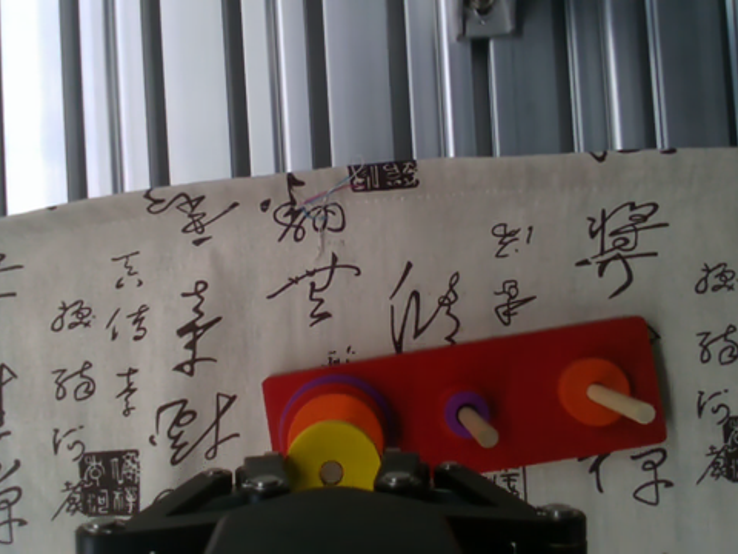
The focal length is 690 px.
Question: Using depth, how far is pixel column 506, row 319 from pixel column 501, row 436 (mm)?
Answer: 55 mm

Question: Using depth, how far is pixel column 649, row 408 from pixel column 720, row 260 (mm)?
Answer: 117 mm

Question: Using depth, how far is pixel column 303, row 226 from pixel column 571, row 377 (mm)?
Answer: 140 mm

